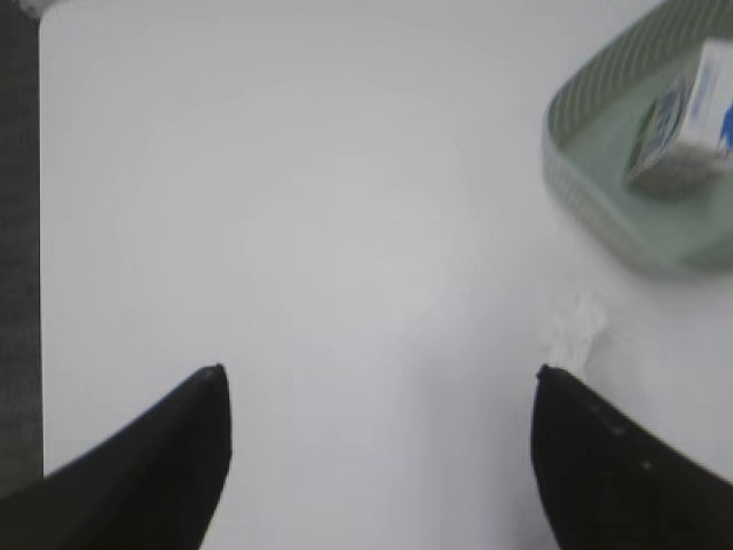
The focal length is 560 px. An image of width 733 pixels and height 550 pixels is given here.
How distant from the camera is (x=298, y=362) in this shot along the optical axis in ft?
1.429

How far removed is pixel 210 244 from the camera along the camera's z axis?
18.37 inches

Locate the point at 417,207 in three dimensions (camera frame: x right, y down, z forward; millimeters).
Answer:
(37, -40, 443)

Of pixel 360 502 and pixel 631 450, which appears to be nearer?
pixel 631 450

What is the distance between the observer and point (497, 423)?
0.403 metres

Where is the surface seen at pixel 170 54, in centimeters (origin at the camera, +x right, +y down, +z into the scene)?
(-17.9, -18.3, 50.7)

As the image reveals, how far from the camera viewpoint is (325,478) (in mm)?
417

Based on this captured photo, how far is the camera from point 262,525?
41.8 centimetres

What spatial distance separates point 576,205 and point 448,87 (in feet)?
0.470

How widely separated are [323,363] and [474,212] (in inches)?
6.49

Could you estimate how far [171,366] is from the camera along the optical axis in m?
0.452

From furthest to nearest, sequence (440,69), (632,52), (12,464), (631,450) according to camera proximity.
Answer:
(12,464) → (440,69) → (632,52) → (631,450)

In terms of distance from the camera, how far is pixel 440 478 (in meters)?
0.403

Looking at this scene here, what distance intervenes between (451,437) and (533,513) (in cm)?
7.3

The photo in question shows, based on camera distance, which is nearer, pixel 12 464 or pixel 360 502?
pixel 360 502

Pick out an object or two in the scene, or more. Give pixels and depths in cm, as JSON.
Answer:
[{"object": "milk", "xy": [687, 120], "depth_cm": 33.3}, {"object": "basket", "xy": [596, 206], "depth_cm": 36.5}]

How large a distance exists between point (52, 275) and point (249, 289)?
0.178 m

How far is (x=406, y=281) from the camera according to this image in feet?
1.422
